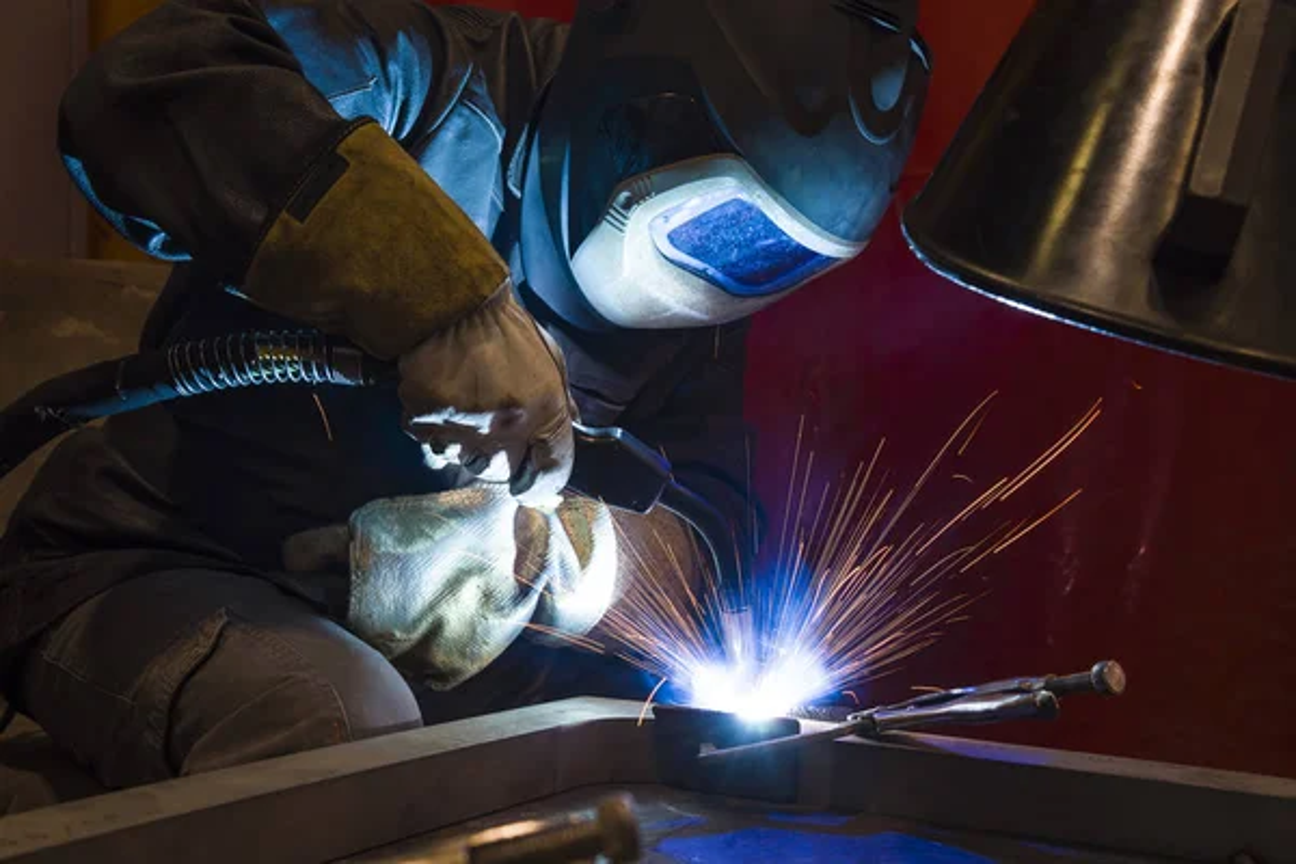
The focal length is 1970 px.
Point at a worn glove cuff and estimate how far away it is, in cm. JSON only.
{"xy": [372, 251], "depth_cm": 112.3}
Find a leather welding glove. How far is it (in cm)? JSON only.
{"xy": [420, 309], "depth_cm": 113.2}
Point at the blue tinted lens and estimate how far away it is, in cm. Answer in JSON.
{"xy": [735, 247], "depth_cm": 126.7}
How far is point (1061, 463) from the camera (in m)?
1.468
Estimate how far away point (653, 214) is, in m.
1.230
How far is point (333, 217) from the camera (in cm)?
111.9
